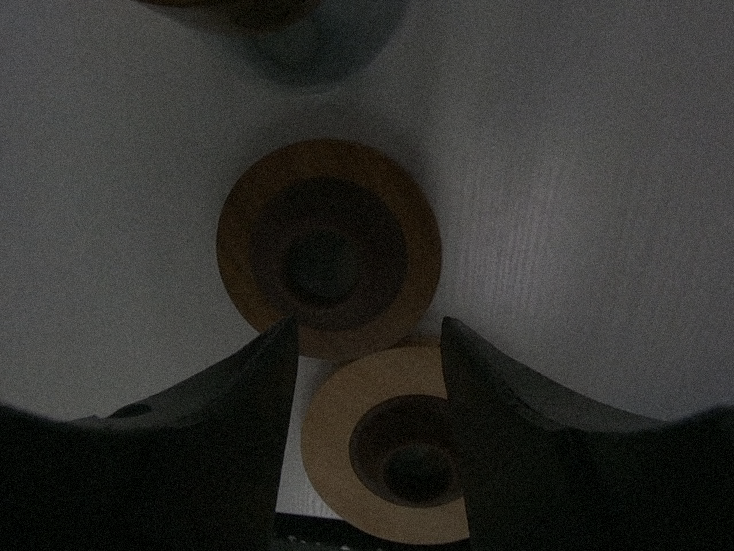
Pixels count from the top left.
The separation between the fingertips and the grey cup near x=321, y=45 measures 4.5 in.
